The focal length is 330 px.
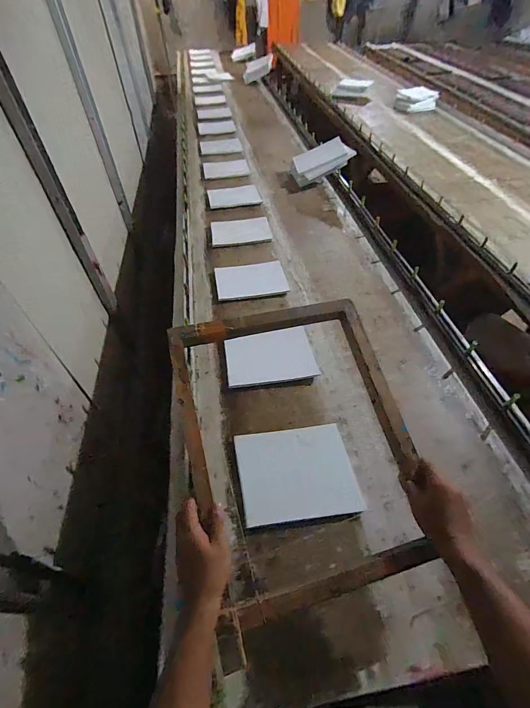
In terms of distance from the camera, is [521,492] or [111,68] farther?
[111,68]

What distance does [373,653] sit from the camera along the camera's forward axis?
581 mm

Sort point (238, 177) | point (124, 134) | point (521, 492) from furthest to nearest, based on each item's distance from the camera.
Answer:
point (124, 134), point (238, 177), point (521, 492)

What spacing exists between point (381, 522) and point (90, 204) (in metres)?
1.608

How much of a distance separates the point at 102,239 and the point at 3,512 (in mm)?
1199

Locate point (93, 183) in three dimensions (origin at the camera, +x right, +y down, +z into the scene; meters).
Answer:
(-0.755, -0.752, 1.454)

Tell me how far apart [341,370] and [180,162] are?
158.7cm

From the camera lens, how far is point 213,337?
66.3 centimetres

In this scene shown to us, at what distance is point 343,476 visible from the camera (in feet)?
2.588

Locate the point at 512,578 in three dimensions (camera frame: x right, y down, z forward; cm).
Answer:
(49.1, 44.4, 65.3)

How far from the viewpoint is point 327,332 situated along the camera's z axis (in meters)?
1.079

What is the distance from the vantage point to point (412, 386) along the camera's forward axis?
970 mm

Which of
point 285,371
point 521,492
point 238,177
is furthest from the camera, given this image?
point 238,177

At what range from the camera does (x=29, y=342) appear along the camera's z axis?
85.9 centimetres

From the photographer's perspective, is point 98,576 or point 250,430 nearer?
point 250,430

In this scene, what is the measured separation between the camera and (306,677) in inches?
21.95

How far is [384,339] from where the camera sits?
1083 mm

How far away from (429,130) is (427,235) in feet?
3.673

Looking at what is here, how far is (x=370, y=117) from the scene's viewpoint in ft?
7.704

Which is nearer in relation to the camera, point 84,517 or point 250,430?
point 250,430

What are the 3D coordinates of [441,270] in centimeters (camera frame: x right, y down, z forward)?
(87.1, -41.3, 162.4)

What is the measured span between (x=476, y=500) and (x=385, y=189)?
168.5cm

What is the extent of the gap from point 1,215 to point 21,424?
1.685 ft
